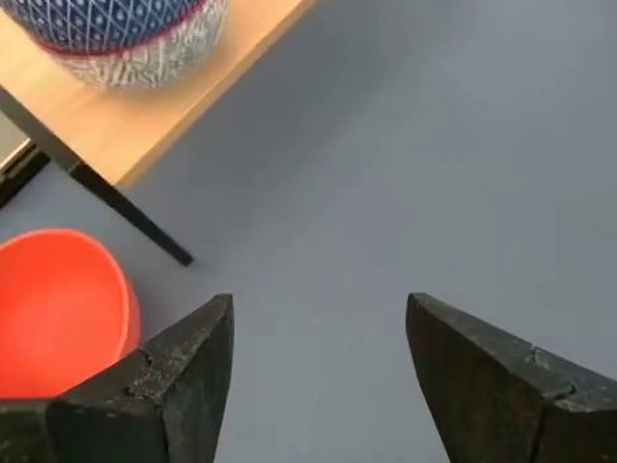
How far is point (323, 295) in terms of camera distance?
373 mm

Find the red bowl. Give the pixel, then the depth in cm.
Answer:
[36, 315], 36.4 cm

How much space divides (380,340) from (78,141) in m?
0.268

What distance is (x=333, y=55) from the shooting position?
0.458m

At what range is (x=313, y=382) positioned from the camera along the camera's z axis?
35.0cm

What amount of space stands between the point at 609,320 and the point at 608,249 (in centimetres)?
5.9

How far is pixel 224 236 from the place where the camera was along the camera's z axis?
0.398m

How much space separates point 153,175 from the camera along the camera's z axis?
426 mm

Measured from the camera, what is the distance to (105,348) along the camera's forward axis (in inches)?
13.98

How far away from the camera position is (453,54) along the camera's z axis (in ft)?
1.471

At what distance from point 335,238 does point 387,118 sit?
0.133 m

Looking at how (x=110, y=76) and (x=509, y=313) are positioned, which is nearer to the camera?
(x=110, y=76)

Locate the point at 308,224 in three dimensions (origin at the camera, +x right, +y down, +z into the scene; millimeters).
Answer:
(-1, -7, 396)

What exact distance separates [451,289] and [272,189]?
0.598ft

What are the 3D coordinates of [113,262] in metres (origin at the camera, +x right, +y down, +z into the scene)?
(-0.148, 0.024, 0.318)

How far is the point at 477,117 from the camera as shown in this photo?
16.61 inches

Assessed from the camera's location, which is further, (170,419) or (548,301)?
(548,301)

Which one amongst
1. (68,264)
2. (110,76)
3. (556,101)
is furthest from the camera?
(556,101)
